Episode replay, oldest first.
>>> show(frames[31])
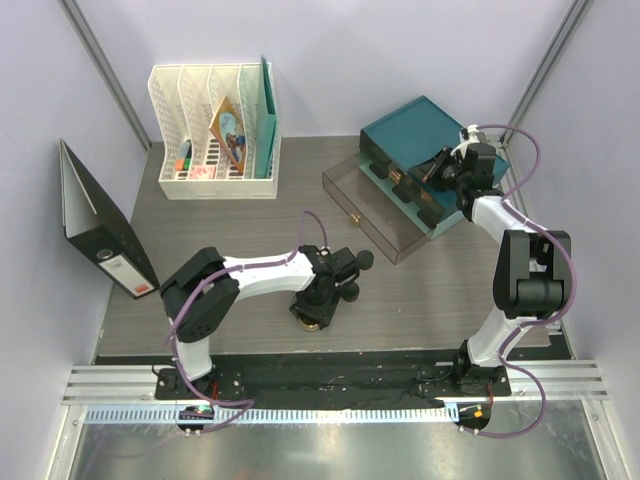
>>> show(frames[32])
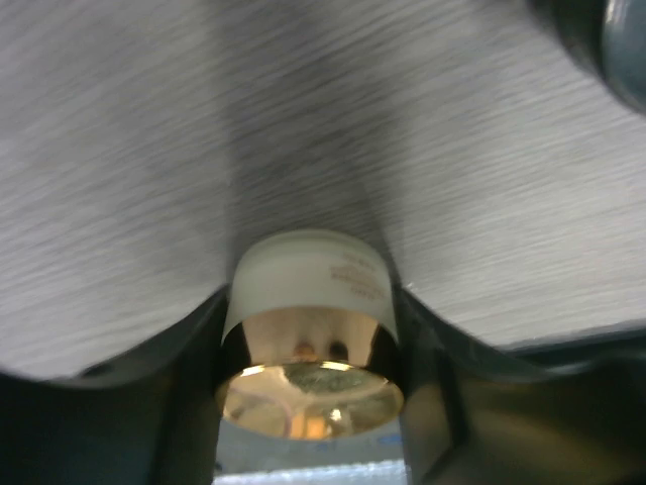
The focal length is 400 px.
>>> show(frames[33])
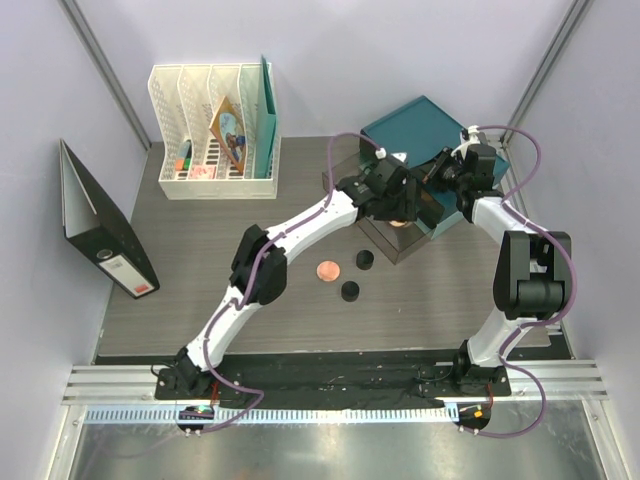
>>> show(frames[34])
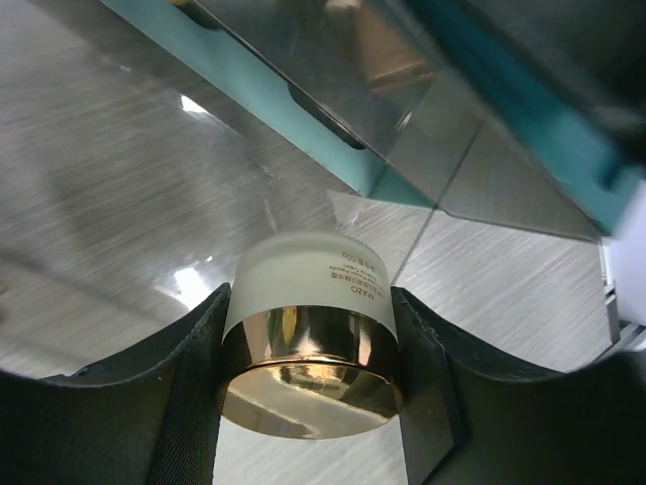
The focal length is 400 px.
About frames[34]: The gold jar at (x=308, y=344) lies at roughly 0.097 meters from the camera.
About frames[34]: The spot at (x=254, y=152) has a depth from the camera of 0.235 meters.
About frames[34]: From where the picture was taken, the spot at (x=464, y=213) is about 0.183 meters away.
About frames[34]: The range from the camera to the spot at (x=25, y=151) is 0.187 meters.
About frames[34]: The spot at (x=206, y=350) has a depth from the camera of 0.101 meters.
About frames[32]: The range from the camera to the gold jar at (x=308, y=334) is 0.101 meters.
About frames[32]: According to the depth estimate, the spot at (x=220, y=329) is 0.116 meters from the camera.
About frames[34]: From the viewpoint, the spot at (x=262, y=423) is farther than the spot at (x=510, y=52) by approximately 0.038 meters.
